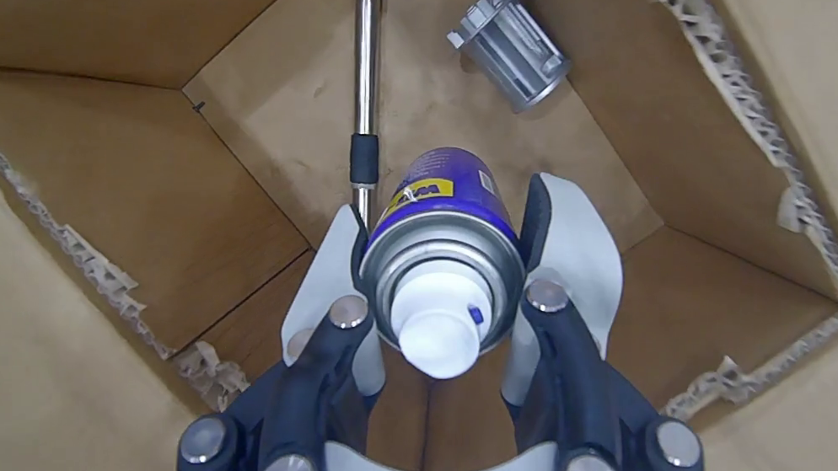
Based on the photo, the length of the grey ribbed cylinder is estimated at 7 centimetres.
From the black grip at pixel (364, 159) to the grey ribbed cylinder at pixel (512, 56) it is 12 centimetres.
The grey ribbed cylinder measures 4 centimetres across.
